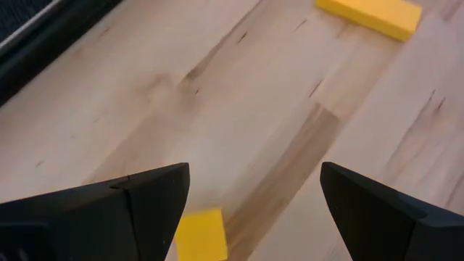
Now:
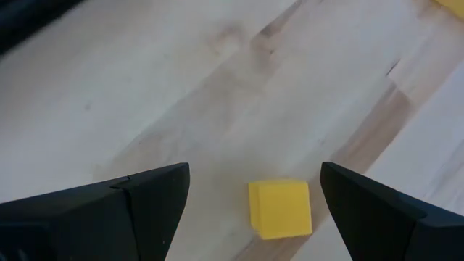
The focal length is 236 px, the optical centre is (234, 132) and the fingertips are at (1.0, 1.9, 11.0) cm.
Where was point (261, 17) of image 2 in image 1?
[185, 62]
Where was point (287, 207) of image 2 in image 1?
[204, 235]
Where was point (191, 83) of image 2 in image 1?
[127, 129]
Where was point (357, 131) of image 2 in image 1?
[286, 152]
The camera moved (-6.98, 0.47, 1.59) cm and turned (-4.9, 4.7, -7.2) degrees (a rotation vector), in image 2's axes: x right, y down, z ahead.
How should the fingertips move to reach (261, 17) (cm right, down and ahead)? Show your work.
Same point in image 1: (185, 62)
Lens distortion: small
Corrected for the turn = (185, 62) rotated by (4.9, -4.7, 7.2) degrees = (174, 31)
Parallax in x = 174 - 261 = -87 px
Pixels from centre = 174 - 234 = -60 px
Depth = (focal length * move right - pixels from centre * move ahead) / parallax = (236 * (-6.98) - (-60) * 1.59) / (-87) = (-1647.28 - (-95.4)) / (-87) = -1551.88 / (-87) = 17.8 cm
Right of the camera = (x - centre x) * depth / focal length = (261 - 234) * 17.8 / 236 = 2.0 cm
Down from the camera = (y - centre y) * depth / focal length = (17 - 132) * 17.8 / 236 = -8.7 cm
Offset = (right, down, depth) - fingertips = (2.0, -8.7, 17.8) - (1.0, 1.9, 11.0) = (1.0, -10.6, 6.8) cm
If I closed now, would that point be between the fingertips? no
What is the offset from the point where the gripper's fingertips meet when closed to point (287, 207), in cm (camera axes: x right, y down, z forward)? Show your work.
Same point in image 1: (204, 235)
Lens distortion: small
Corrected for the turn = (204, 235) rotated by (4.9, -4.7, 7.2) degrees = (174, 208)
Parallax in x = 174 - 287 = -113 px
Pixels from centre = 174 - 234 = -60 px
Depth = (focal length * move right - pixels from centre * move ahead) / parallax = (236 * (-6.98) - (-60) * 1.59) / (-113) = (-1647.28 - (-95.4)) / (-113) = -1551.88 / (-113) = 13.7 cm
Right of the camera = (x - centre x) * depth / focal length = (287 - 234) * 13.7 / 236 = 3.1 cm
Down from the camera = (y - centre y) * depth / focal length = (207 - 132) * 13.7 / 236 = 4.4 cm
Offset = (right, down, depth) - fingertips = (3.1, 4.4, 13.7) - (1.0, 1.9, 11.0) = (2.1, 2.5, 2.7) cm
If I closed now, would that point be between the fingertips? no
